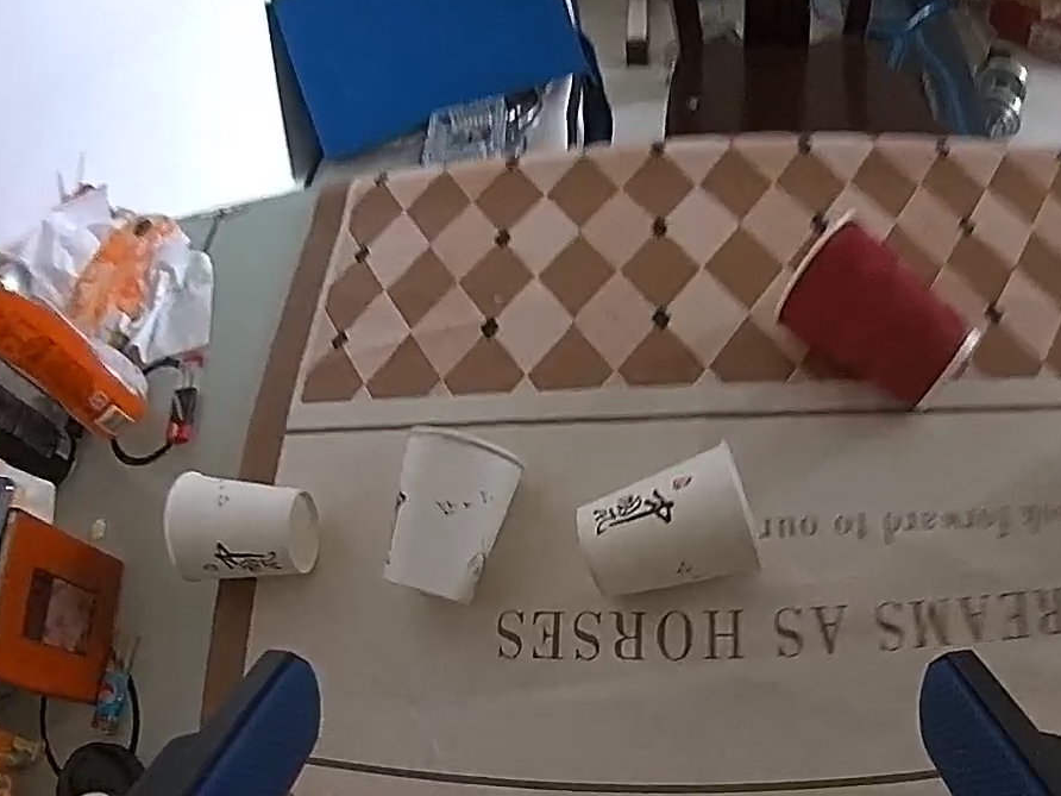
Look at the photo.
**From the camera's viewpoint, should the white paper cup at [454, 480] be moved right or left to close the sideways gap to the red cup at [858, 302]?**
right

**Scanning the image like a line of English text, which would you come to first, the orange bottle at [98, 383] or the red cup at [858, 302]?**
the orange bottle

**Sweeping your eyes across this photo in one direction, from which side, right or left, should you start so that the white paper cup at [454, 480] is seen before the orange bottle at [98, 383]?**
right

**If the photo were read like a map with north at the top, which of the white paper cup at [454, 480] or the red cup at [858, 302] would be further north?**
the red cup

